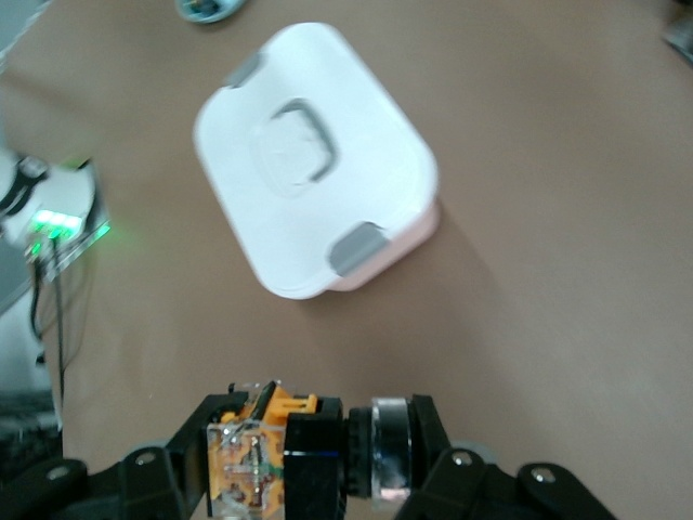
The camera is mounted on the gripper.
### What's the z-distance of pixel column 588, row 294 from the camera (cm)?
About 48.4 cm.

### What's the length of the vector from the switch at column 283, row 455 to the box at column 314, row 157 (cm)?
My estimate is 41.0 cm.

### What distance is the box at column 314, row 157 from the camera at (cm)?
I'd say 49.2 cm.

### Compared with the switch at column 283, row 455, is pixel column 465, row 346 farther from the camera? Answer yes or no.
Yes.

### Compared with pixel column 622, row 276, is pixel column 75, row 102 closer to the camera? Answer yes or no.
No.

